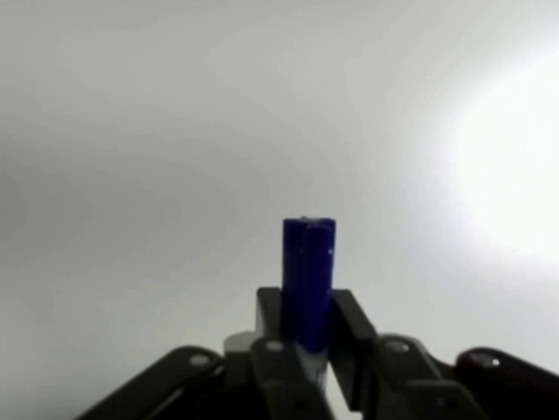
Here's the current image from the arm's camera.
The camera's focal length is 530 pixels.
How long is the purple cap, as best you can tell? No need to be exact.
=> Roughly 37 mm.
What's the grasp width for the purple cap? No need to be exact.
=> My estimate is 14 mm.
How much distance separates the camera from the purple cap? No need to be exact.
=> Around 147 mm.
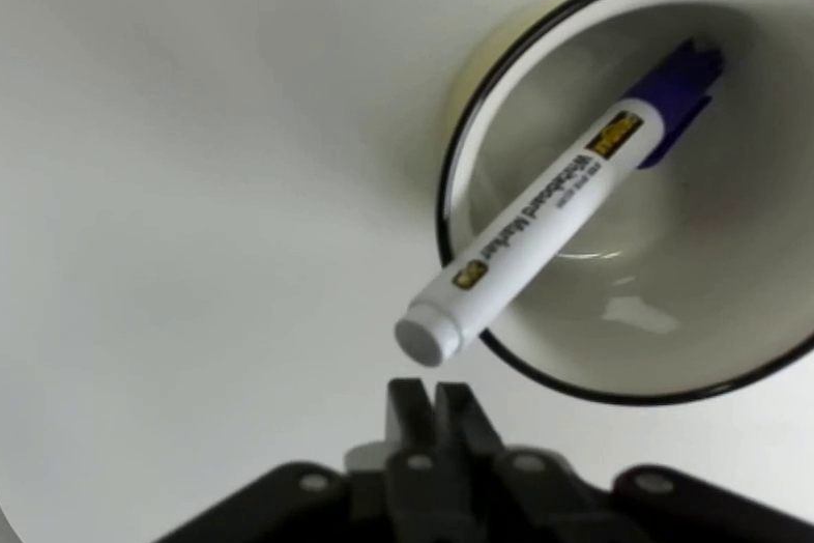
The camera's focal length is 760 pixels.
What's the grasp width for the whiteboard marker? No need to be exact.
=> My estimate is 14 mm.
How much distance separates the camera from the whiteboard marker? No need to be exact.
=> Around 160 mm.
